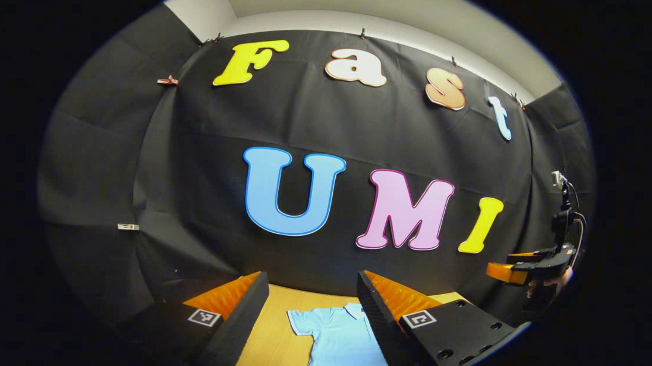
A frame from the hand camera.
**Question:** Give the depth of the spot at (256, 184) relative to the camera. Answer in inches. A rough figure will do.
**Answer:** 23 in.

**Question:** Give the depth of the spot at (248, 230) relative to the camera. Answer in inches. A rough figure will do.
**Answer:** 24 in.

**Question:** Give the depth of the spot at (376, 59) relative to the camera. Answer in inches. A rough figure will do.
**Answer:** 24 in.

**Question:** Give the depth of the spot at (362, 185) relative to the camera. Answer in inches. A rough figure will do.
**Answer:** 24 in.

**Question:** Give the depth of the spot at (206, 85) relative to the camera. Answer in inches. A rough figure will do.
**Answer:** 22 in.

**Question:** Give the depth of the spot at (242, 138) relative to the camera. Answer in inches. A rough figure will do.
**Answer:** 23 in.

